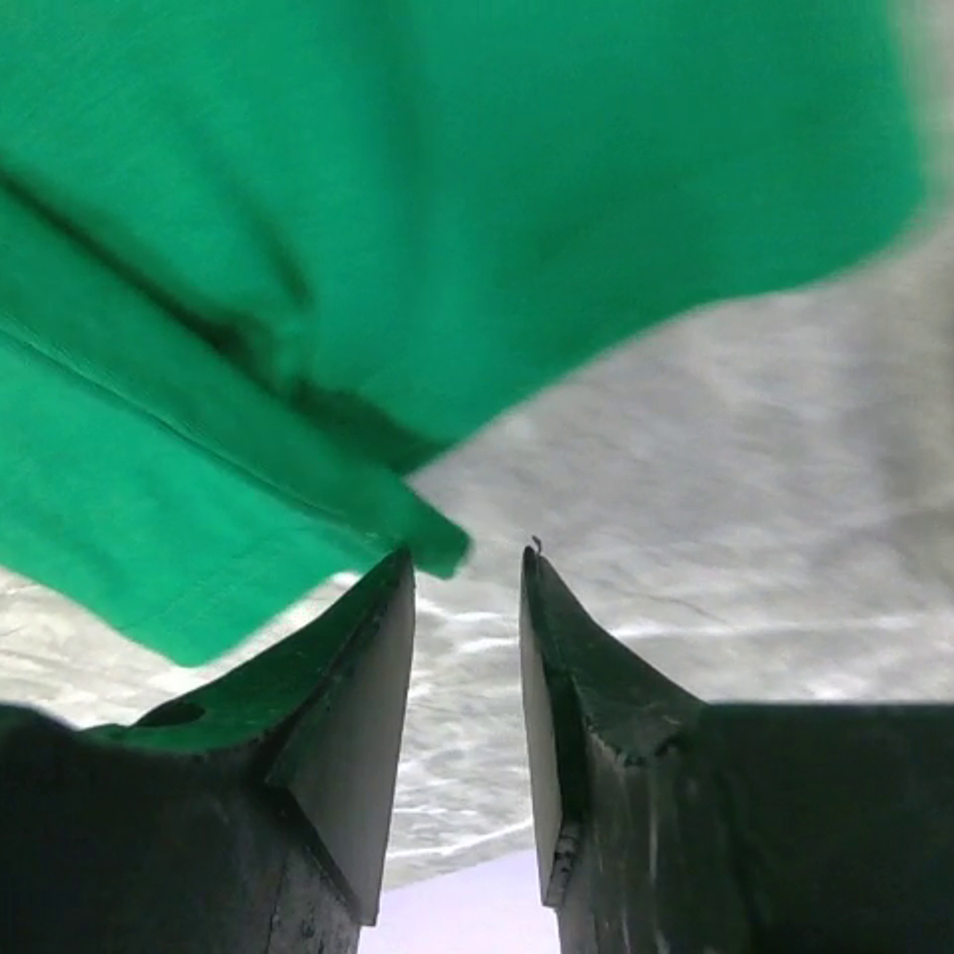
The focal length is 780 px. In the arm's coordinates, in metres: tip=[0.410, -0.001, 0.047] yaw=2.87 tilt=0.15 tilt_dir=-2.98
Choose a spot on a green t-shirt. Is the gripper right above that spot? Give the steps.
Green t-shirt: at (338, 199)
Going straight down, the gripper lands at: (450, 454)
Gap right in the picture ≈ -0.016 m
Gap up in the picture ≈ 0.061 m
Picture right, in the arm's axes = (cos(yaw), sin(yaw)) = (cos(2.87), sin(2.87)) = (-0.963, 0.268)
Picture up, in the arm's axes = (-sin(yaw), cos(yaw)) = (-0.268, -0.963)
Move = gap right · picture right + gap up · picture up = -0.016 · (-0.963, 0.268) + 0.061 · (-0.268, -0.963) = (-0.001, -0.063) m
Goal = tip + move = (0.410, -0.001) + (-0.001, -0.063) = (0.409, -0.064) m
Distance to move = √((-0.001)² + (-0.063)²) = 0.063 m
Lined up (within 0.02 m)? 0.063 ≥ 0.02, so no
